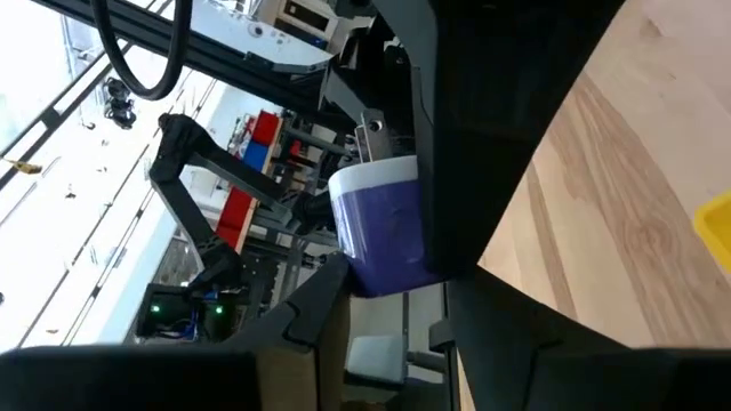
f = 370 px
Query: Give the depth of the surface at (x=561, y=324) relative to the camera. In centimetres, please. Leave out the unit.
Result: 6.6
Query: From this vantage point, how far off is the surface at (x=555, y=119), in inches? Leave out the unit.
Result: 13.7
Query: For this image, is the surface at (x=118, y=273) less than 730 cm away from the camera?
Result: yes
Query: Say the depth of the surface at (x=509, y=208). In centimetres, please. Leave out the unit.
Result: 36.9
